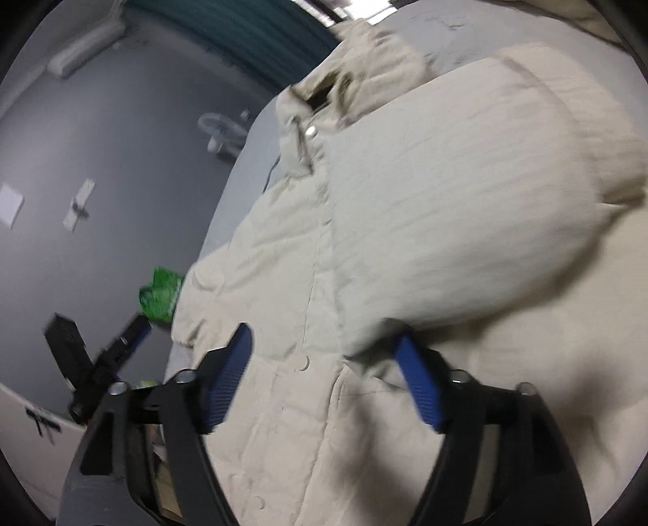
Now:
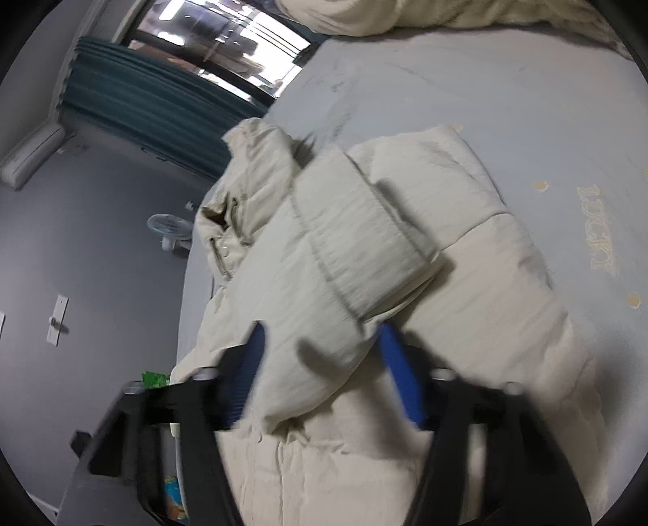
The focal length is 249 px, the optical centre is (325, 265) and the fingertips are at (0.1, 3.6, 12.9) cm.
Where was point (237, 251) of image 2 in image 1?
[329, 133]
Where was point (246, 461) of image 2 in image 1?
[269, 393]
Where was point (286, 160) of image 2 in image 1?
[418, 57]
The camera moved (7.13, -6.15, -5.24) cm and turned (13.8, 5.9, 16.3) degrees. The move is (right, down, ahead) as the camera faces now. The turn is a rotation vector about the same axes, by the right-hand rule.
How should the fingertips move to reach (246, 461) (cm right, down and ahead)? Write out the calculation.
Same point in image 1: (269, 393)
Lens distortion: too large to triangulate
Depth ≈ 23.3 cm
Right of the camera ≈ -10.1 cm
Down from the camera ≈ 25.1 cm
Offset = (right, down, depth) − fingertips = (-10.1, 25.1, 23.3) − (0.1, 3.6, 12.9) = (-10.2, 21.5, 10.4) cm
Is that point where the fingertips would close? no
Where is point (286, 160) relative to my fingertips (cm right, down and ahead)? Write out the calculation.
Same point in image 1: (418, 57)
Lens distortion: too large to triangulate
Depth ≈ 30.5 cm
Right of the camera ≈ -5.2 cm
Down from the camera ≈ -13.8 cm
Offset = (right, down, depth) − fingertips = (-5.2, -13.8, 30.5) − (0.1, 3.6, 12.9) = (-5.3, -17.4, 17.6) cm
Is that point where the fingertips would close? no
